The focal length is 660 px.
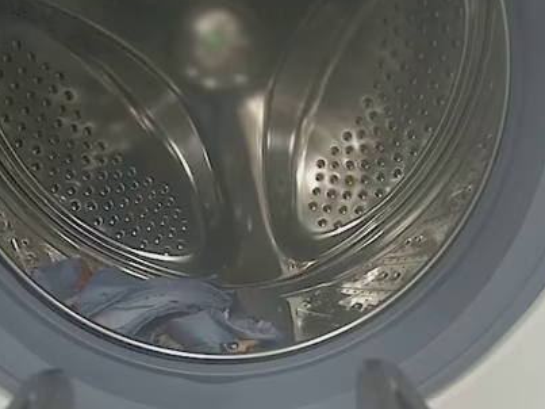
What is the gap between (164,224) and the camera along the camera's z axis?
703mm

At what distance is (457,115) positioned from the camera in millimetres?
701

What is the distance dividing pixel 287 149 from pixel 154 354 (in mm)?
332

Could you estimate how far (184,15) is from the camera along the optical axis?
0.632 m

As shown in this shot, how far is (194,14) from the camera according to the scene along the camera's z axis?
0.632 metres

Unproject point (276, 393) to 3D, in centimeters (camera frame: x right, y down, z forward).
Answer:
(0.2, 10.6, 36.5)

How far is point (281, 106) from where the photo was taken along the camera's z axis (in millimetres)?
672

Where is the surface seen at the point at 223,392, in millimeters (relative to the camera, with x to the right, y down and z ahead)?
(-28, 106, 366)

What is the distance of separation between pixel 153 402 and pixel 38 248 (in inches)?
13.45

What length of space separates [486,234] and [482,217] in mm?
11

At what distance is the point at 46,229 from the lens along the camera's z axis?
2.225 feet

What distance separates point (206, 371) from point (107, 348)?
67 mm

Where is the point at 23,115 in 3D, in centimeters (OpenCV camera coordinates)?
(-24.4, -8.5, 65.5)

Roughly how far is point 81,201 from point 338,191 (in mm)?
269

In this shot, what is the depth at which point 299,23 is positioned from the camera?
2.129ft

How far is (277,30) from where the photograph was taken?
0.646 meters

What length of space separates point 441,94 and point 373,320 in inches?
14.33

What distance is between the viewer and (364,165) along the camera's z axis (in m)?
0.718
